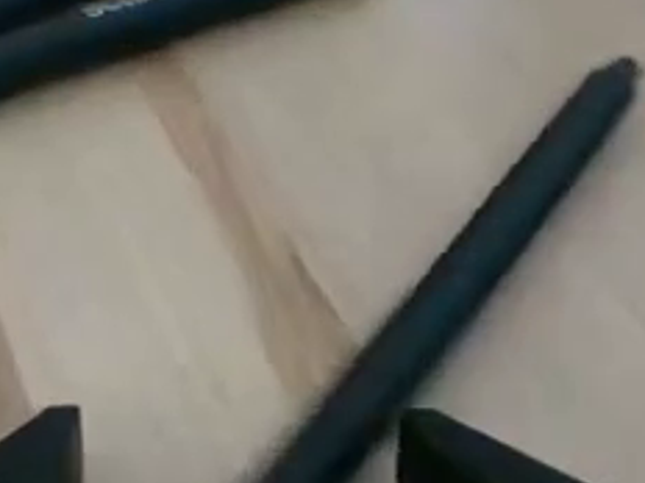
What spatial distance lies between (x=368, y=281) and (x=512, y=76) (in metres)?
0.070

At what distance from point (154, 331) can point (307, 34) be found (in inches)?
3.31

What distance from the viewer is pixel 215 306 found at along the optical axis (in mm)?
131

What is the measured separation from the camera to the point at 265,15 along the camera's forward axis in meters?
0.189

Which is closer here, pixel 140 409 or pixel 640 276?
pixel 140 409

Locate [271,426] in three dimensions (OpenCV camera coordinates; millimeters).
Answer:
(-7, 24, 119)

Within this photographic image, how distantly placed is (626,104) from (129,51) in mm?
94

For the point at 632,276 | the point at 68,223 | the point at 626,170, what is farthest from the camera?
the point at 626,170

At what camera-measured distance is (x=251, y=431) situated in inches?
4.62

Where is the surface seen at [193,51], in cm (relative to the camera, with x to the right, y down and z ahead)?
(-2.5, -3.7, 17.4)

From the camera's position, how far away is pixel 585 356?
142 millimetres

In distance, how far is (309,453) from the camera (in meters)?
0.113

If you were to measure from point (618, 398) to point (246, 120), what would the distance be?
7.5 cm

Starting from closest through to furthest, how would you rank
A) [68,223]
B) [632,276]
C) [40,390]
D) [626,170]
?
[40,390], [68,223], [632,276], [626,170]

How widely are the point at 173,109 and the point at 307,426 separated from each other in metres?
0.068

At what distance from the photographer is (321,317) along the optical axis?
5.29 inches

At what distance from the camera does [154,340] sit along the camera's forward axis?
0.124 metres

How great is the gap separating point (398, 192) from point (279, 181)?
0.021 meters

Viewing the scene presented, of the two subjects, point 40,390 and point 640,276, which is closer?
point 40,390

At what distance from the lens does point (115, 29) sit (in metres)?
0.162

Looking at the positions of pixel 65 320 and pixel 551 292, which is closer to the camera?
pixel 65 320

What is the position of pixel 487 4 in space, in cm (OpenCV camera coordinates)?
(3.5, -5.2, 21.0)

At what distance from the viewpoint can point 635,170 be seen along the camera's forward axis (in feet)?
0.583
